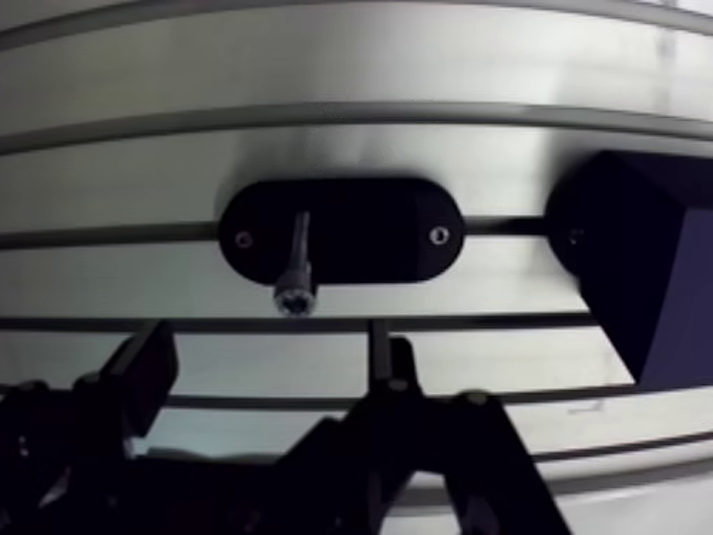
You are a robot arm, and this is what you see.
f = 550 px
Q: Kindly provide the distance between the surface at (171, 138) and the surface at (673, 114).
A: 220 mm
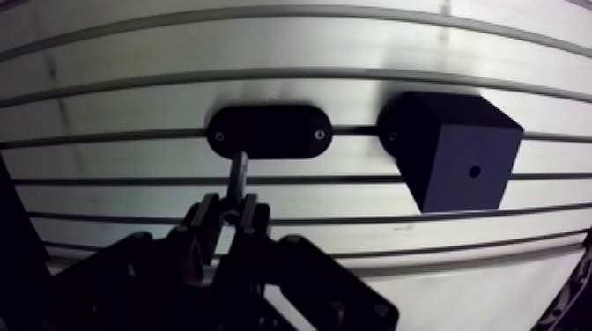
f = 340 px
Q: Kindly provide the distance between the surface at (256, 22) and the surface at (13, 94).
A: 264 mm
